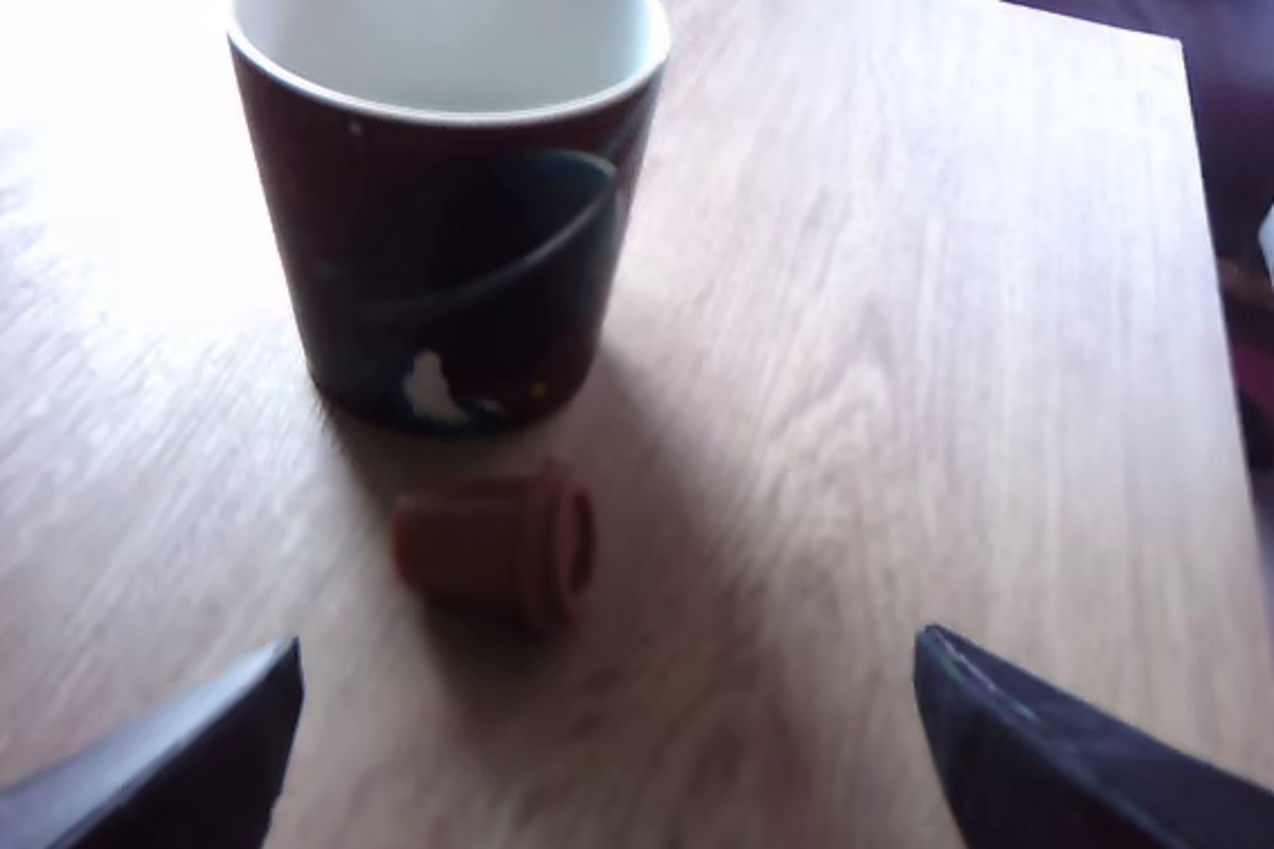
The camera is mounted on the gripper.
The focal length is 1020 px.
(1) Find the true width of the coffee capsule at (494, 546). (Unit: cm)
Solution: 4
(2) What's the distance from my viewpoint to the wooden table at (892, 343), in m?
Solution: 0.26
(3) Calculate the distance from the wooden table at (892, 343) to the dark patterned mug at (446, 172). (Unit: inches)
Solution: 5
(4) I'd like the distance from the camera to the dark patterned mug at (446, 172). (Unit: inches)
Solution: 7
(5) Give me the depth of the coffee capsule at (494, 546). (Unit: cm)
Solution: 18
